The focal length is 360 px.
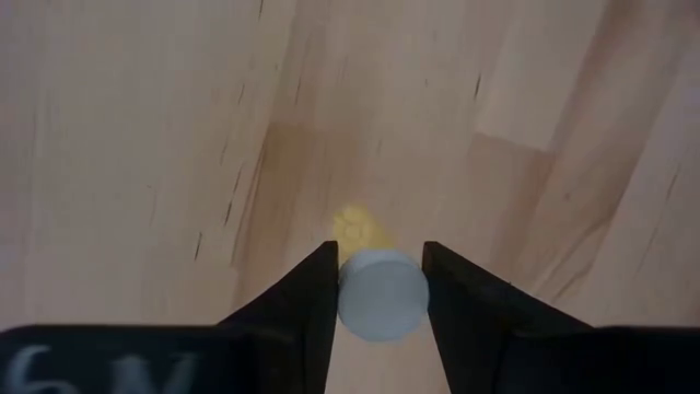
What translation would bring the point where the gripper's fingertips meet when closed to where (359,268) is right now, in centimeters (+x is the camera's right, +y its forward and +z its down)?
(-0.8, -1.5, -0.1)

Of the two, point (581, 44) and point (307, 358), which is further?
point (581, 44)

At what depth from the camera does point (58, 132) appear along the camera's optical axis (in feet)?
0.48

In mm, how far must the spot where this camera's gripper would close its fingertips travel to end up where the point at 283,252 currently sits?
75

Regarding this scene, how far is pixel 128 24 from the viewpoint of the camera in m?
0.14

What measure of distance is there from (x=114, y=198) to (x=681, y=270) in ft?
0.99

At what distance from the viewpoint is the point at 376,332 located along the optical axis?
9.9 cm

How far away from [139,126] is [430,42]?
0.427 feet

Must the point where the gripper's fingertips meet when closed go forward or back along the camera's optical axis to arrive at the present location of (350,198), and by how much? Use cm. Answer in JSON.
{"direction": "forward", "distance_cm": 5.8}

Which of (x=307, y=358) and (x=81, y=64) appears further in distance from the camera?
(x=81, y=64)

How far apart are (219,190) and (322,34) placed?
8.1 centimetres

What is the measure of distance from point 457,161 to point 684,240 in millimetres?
146

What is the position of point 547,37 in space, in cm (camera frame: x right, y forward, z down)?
(8.9, 16.1, -7.5)

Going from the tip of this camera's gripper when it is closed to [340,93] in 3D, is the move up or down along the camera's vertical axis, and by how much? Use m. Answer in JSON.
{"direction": "up", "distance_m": 0.066}

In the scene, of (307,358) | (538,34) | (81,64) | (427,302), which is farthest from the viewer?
(538,34)

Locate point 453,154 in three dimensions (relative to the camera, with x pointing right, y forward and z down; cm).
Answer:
(4.8, 16.9, -2.2)

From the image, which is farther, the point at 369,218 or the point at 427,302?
the point at 369,218

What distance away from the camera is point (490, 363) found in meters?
0.07

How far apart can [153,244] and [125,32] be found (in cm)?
9.0

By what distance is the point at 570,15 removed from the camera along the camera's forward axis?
160mm

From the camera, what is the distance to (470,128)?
6.57 inches

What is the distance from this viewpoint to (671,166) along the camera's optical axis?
0.19 meters

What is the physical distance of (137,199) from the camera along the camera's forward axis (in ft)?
0.51

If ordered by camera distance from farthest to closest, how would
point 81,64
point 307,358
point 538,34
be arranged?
point 538,34, point 81,64, point 307,358

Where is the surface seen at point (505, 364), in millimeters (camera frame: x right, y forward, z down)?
(26, 61, 28)

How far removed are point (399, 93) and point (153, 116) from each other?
4.18 inches

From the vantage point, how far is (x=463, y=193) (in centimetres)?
17.4
